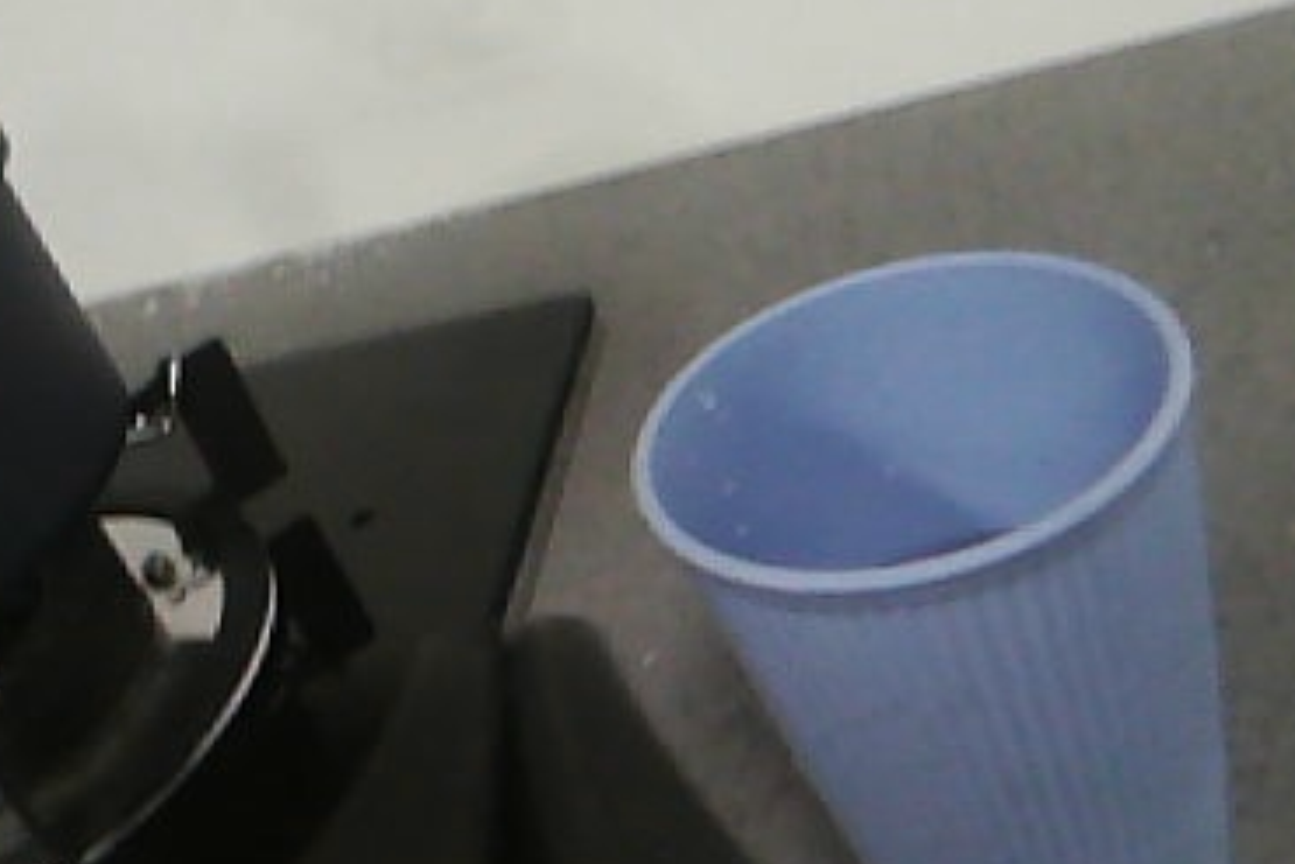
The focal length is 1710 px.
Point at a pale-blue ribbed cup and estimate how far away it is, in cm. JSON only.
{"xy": [922, 480], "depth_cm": 30.2}
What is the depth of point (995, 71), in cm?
59.1
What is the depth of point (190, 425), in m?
0.474
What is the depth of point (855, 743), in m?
0.248
